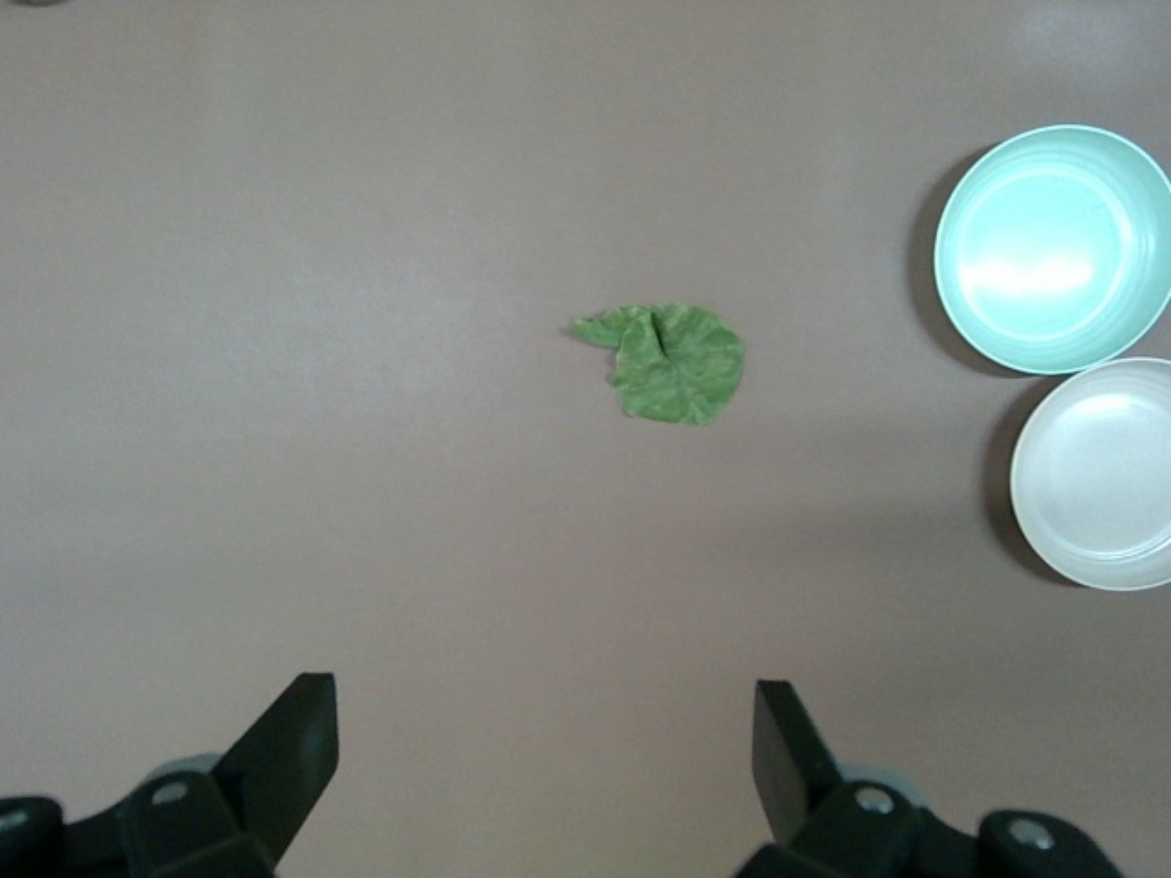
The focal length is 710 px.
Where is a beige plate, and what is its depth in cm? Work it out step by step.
Pixel: (1100, 472)
Edge pixels: (1090, 370), (1090, 586)
Size in the image = 586 - 370 = 216 px
Physical size: about 18.6 cm
Depth = focal length * physical size / size in the image = 710 * 18.6 / 216 = 61.1 cm
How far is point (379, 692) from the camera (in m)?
0.66
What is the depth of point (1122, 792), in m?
0.64
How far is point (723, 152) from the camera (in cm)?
59.7
